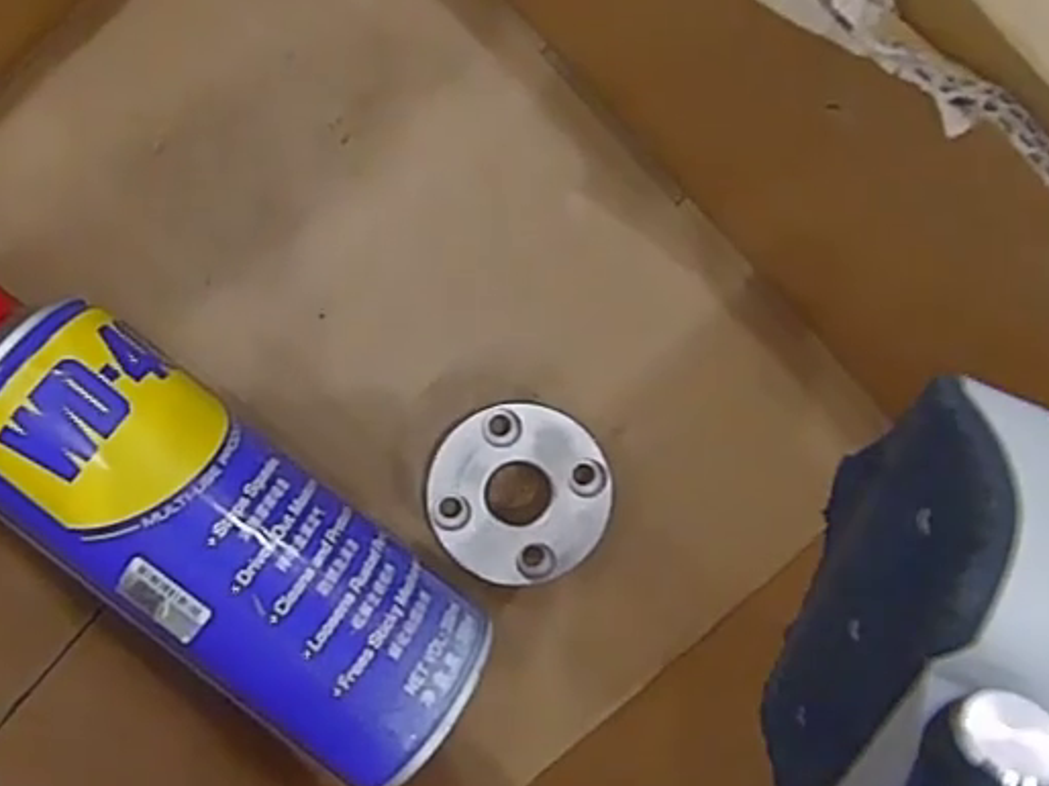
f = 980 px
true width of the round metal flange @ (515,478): 0.056 meters
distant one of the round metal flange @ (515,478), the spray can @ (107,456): the round metal flange
